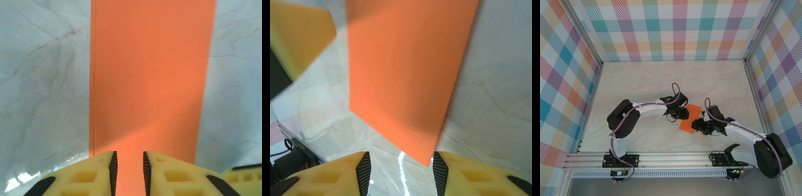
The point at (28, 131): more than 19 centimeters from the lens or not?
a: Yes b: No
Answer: b
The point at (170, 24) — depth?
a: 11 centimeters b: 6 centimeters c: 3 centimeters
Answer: a
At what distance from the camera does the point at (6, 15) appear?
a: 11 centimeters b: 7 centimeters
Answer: b
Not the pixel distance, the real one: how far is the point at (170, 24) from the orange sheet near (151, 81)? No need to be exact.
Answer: 4 centimeters
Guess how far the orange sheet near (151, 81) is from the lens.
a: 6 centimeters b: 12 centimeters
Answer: b
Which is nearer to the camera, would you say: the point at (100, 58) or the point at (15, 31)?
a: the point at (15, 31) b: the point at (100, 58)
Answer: a
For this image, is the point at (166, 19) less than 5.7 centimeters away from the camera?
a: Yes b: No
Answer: b
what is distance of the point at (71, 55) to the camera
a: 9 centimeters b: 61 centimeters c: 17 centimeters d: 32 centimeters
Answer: a
